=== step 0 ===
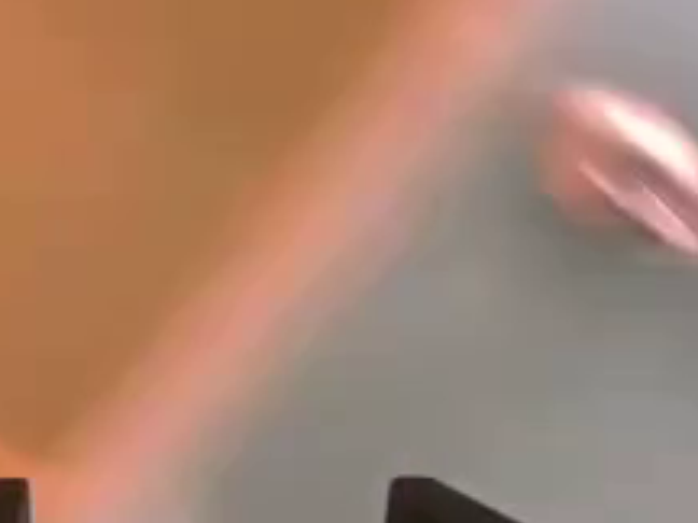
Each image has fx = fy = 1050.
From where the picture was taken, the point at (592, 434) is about 24.0 cm away.
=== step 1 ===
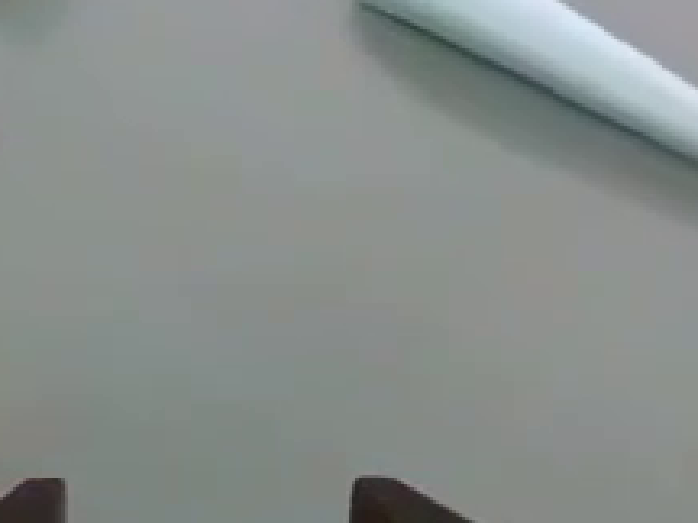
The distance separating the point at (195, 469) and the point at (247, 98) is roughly 9.3 cm.
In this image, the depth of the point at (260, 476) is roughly 24.2 cm.
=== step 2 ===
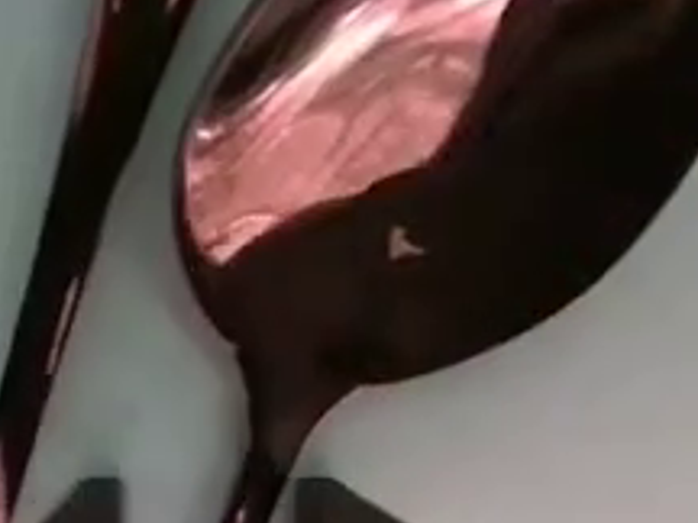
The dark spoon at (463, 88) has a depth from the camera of 8.3 cm.
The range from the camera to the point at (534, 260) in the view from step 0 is 24.6 cm.
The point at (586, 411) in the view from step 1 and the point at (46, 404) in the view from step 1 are 12.7 cm apart.
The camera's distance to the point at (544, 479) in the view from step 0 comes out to 23.9 cm.
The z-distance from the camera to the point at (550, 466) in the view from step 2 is 10.3 cm.
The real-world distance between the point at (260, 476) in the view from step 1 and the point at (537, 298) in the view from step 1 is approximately 7.9 cm.
